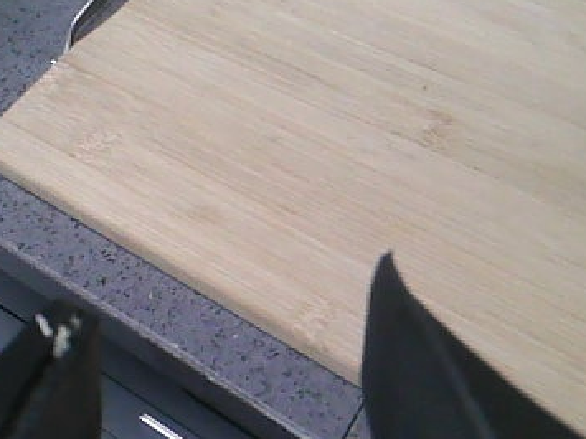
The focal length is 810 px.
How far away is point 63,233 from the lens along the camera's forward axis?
37.4cm

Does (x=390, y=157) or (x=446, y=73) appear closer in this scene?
(x=390, y=157)

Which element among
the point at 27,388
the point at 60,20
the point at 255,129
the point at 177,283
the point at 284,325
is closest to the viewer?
the point at 27,388

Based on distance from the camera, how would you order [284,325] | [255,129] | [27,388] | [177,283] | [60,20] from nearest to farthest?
[27,388]
[284,325]
[177,283]
[255,129]
[60,20]

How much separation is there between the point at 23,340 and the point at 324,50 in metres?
0.333

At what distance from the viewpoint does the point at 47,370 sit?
91 mm

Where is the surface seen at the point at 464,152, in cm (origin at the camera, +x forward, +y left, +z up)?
(37.7, -7.7, 3.1)

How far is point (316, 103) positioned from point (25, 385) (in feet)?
1.040

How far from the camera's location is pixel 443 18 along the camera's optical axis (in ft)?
1.383

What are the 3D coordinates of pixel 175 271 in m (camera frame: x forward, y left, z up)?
(0.354, 0.051, -0.023)

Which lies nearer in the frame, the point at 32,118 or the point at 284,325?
the point at 284,325

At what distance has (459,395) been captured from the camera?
3.44 inches

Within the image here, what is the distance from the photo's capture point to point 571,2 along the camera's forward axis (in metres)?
0.425

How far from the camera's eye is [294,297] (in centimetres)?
34.1

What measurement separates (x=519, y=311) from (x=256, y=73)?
0.541 ft

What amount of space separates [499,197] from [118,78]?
0.191m

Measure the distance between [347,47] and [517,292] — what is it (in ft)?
0.488

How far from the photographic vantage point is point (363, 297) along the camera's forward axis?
0.340m

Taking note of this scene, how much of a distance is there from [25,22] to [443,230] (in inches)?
10.28

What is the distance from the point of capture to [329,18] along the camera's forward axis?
42.3cm

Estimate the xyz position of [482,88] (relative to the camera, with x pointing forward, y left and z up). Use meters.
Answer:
(0.397, -0.090, 0.063)

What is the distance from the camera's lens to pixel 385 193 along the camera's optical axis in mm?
366

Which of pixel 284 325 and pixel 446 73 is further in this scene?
pixel 446 73
